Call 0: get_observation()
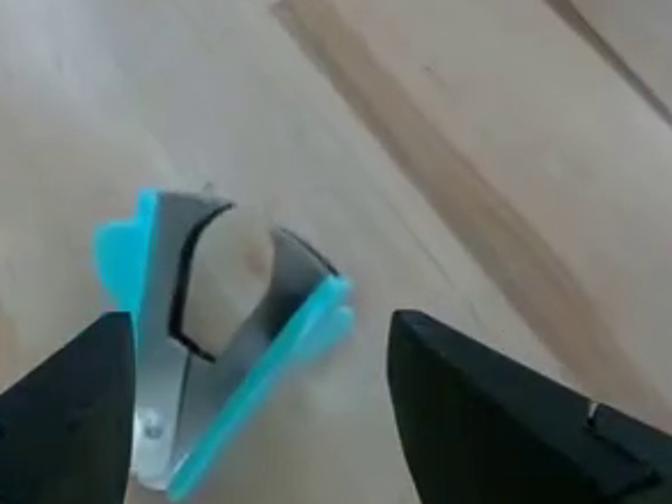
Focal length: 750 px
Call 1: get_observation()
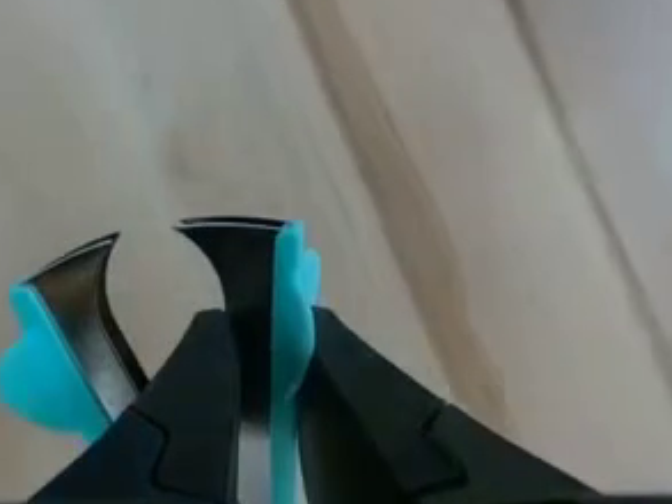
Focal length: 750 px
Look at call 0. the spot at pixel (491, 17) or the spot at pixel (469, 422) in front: spot at pixel (469, 422)
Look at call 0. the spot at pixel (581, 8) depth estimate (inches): 6.1
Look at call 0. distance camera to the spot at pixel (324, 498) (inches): 5.6
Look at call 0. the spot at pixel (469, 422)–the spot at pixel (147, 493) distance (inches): 3.3
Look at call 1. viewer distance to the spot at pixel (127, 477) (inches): 2.4
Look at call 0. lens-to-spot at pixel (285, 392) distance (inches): 5.8
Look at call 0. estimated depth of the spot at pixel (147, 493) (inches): 5.7
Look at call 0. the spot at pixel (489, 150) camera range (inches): 6.0
